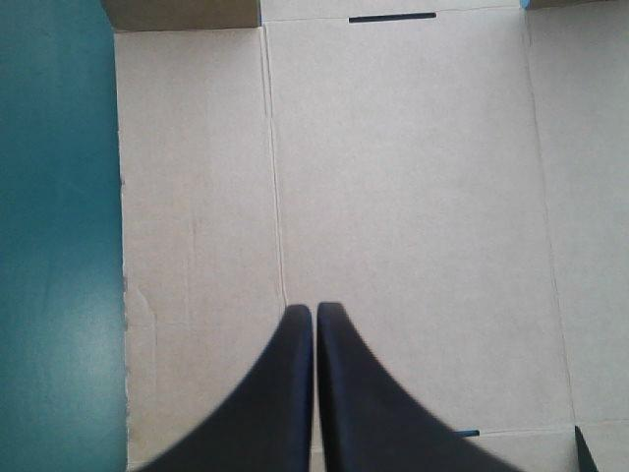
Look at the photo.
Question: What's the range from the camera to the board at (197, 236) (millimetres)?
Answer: 323

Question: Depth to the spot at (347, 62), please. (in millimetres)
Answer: 337

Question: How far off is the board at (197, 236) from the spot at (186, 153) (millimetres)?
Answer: 57

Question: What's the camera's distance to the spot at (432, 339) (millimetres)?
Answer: 317

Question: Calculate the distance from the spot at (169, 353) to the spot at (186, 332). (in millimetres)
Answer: 16

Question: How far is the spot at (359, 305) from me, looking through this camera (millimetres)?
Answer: 319

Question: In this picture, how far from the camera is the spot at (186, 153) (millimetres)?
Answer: 329

